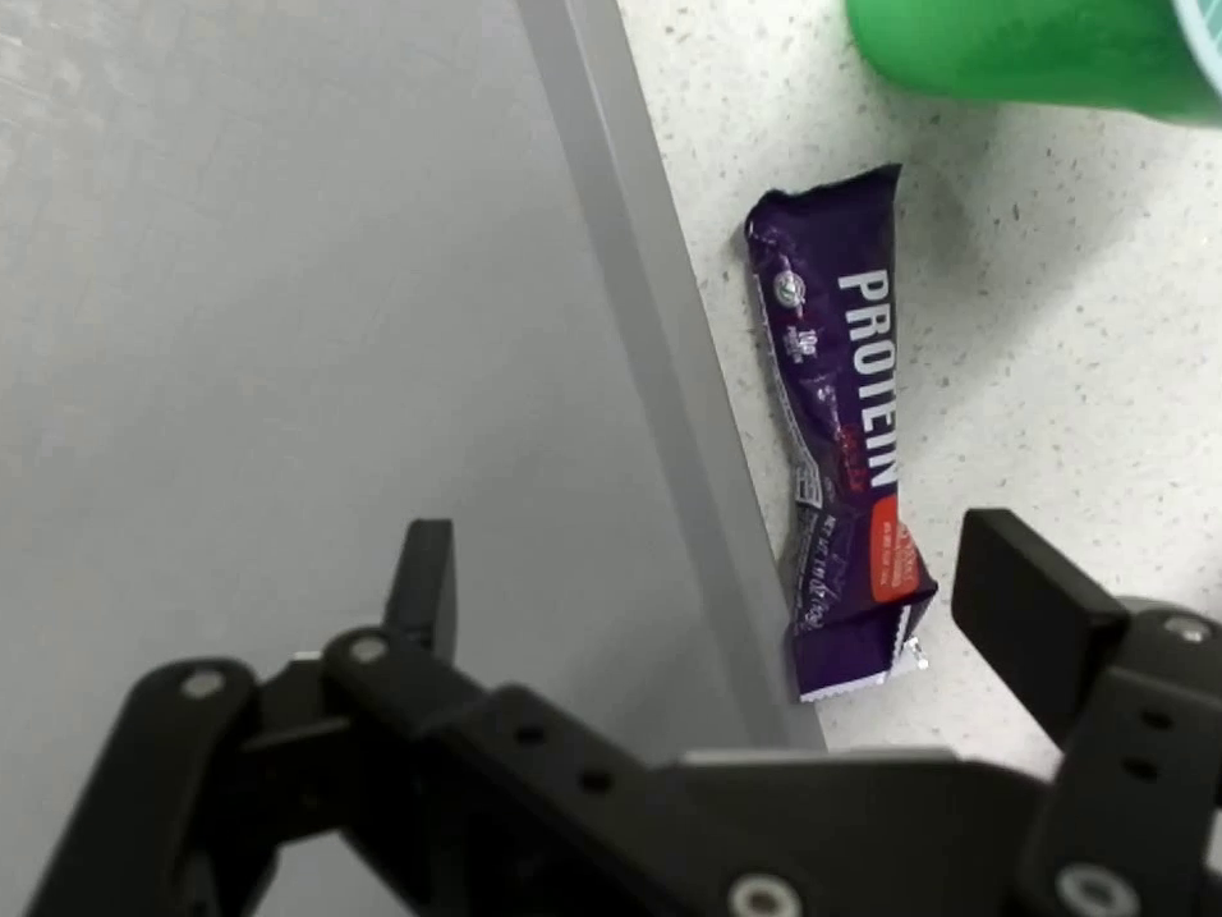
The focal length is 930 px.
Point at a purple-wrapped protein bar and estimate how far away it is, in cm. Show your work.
Pixel: (843, 438)
Opposite edges: (820, 185), (862, 686)
Apparent size = sqrt((862 - 820)**2 + (686 - 185)**2) = 503 px
True size ~ 14.6 cm
Distance = focal length * true size / apparent size = 930 * 14.6 / 503 = 27.0 cm
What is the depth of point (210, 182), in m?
0.225
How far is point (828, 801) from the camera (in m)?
0.088
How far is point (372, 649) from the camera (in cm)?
11.2
